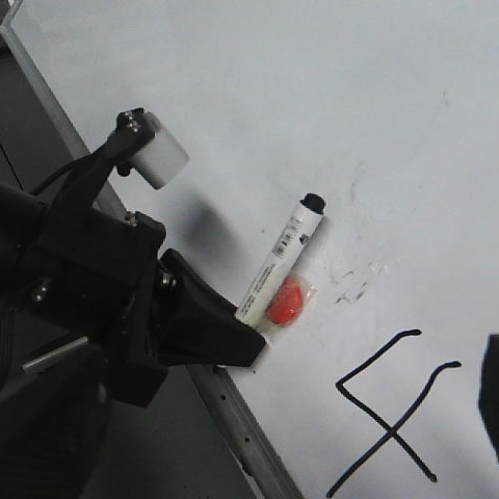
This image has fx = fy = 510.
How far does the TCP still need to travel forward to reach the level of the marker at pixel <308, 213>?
7.4 in
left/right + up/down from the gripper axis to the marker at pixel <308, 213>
0.3 in to the right, then 0.8 in down
